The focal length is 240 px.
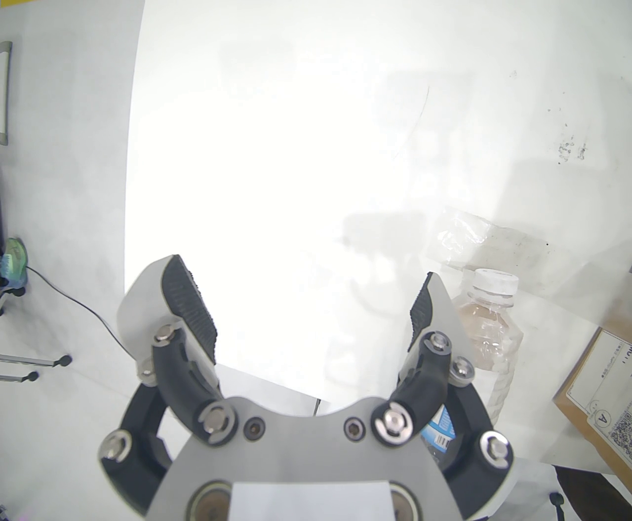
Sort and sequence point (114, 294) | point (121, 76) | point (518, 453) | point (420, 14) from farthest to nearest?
point (114, 294)
point (121, 76)
point (518, 453)
point (420, 14)

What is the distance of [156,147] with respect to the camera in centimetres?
23.8

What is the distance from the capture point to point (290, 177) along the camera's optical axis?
0.723 feet

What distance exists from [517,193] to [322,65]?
19.6 centimetres

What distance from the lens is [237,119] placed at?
21.7 cm

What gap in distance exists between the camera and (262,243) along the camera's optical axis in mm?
241

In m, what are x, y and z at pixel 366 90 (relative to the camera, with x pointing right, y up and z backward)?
(0.050, 0.144, -0.191)

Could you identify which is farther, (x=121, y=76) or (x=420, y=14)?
(x=121, y=76)

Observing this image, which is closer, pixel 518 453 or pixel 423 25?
pixel 423 25

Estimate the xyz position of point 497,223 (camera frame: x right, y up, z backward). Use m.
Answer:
(0.163, 0.034, -0.195)

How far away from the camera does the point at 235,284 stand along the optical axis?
0.26 m

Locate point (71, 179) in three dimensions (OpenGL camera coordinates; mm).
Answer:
(-1081, 383, -1005)

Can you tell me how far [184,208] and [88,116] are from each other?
120.6 centimetres

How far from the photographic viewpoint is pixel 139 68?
22.2 centimetres

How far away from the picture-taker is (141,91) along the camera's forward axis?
0.23 metres

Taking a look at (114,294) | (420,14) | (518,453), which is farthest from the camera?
(114,294)

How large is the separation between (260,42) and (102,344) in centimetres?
155.1

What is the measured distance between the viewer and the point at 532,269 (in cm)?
19.7

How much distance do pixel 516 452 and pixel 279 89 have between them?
463 mm

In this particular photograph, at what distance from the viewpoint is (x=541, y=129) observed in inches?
6.75

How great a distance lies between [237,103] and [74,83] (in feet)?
4.44

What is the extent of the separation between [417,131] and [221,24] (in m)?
0.20
